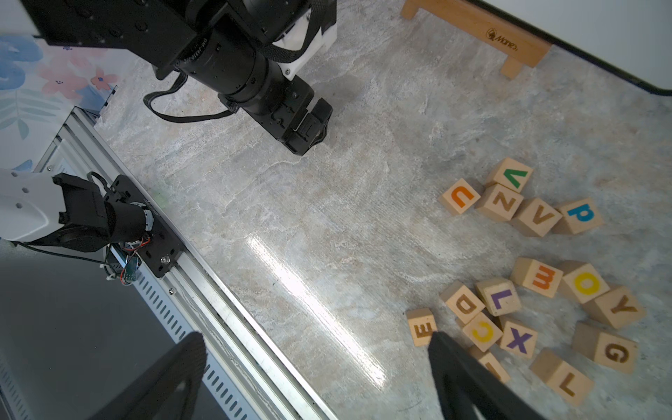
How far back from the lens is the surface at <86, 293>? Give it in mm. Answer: 449 mm.
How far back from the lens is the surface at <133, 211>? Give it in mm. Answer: 393 mm.
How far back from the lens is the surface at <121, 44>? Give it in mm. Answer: 138 mm.
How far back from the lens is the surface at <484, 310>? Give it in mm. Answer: 278 mm.
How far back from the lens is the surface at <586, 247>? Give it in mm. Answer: 267 mm.
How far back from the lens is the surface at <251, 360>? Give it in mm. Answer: 358 mm.
